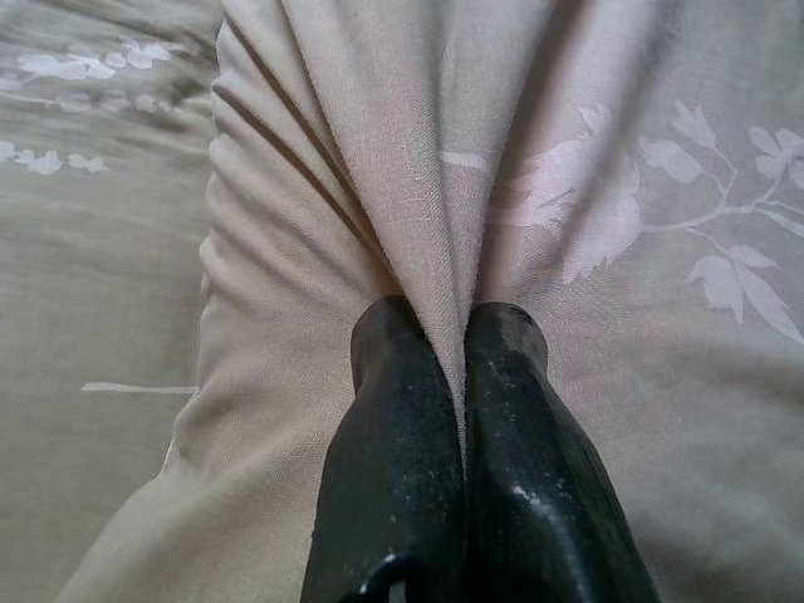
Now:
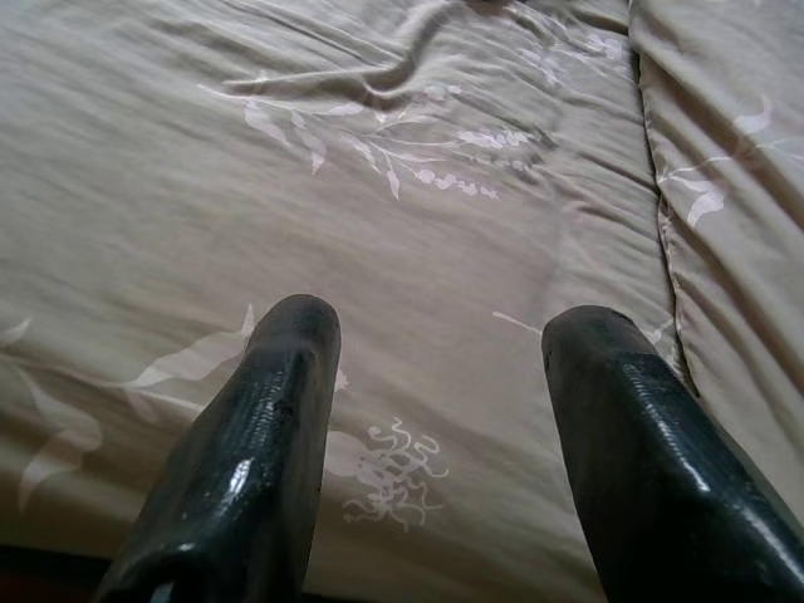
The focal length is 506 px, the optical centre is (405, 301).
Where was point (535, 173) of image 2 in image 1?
[188, 113]
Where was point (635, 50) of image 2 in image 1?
out of view
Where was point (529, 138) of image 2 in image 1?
[174, 52]
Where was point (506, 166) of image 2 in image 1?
[124, 108]
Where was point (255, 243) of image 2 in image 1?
out of view
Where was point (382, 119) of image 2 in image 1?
out of view
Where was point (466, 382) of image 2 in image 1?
[16, 542]
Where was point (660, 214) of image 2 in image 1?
hidden
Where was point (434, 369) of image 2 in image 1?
out of view
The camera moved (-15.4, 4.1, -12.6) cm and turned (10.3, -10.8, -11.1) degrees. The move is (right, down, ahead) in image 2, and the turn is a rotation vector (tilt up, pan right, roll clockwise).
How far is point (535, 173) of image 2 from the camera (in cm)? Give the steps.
In image 1: (188, 113)
Lens distortion: small
With the camera's turn undone = (188, 113) rotated by (-10.3, 10.8, 11.1) degrees = (328, 193)
Parallax in x = 328 - 535 = -207 px
Pixels from centre = 328 - 405 = -77 px
Depth = (focal length * move right - pixels from centre * move ahead) / parallax = (506 * (-15.4) - (-77) * (-12.6)) / (-207) = (-7792.4 - 970.2) / (-207) = -8762.6 / (-207) = 42.3 cm
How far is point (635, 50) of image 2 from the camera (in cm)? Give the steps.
In image 1: out of view, so can't triangulate
Depth by eye ≈ 52.2 cm
